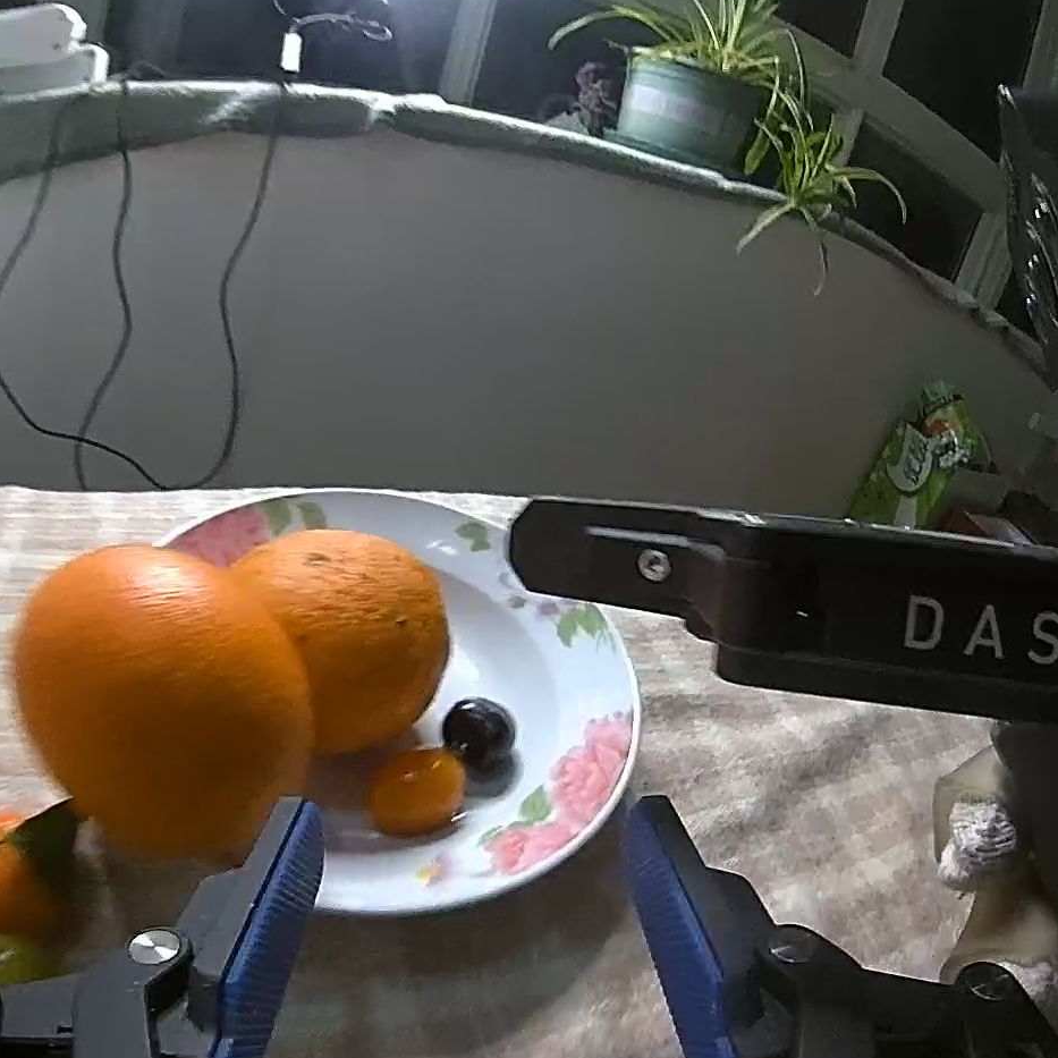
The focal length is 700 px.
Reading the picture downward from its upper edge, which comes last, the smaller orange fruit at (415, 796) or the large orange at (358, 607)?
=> The smaller orange fruit
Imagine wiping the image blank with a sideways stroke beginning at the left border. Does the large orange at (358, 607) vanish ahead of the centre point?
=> Yes
